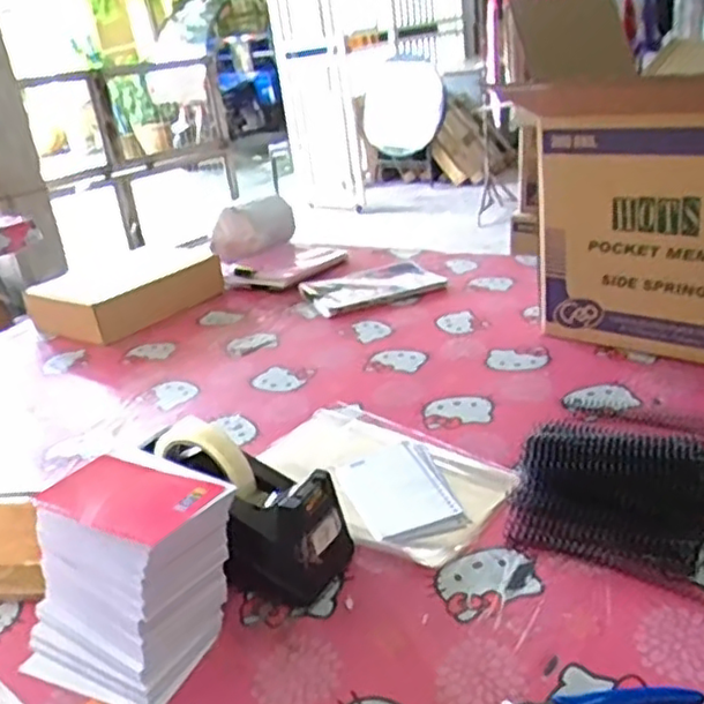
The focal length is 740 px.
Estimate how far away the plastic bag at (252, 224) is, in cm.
151.1
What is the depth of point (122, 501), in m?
0.569
